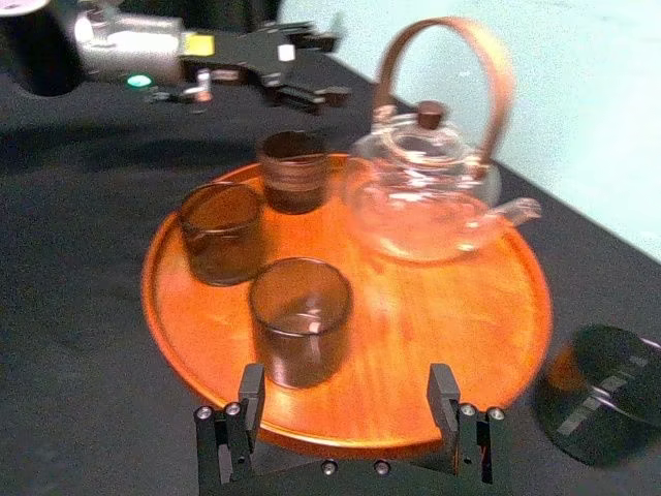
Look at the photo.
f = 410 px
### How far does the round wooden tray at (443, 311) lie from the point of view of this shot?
32.8 centimetres.

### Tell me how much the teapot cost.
Can't tell from the photo.

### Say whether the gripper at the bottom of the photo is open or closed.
It is open.

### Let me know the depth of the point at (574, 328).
32.9 centimetres.

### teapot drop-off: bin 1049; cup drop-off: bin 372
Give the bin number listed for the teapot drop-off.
The teapot drop-off is bin 1049.

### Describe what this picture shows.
A glass teapot and several dark, see-through cups sit on and beside a round orange tray on a dark surface, with a robot arm reaching in from the upper left and gripper fingers at the bottom.

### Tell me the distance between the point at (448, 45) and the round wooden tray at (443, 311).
41.5 centimetres.

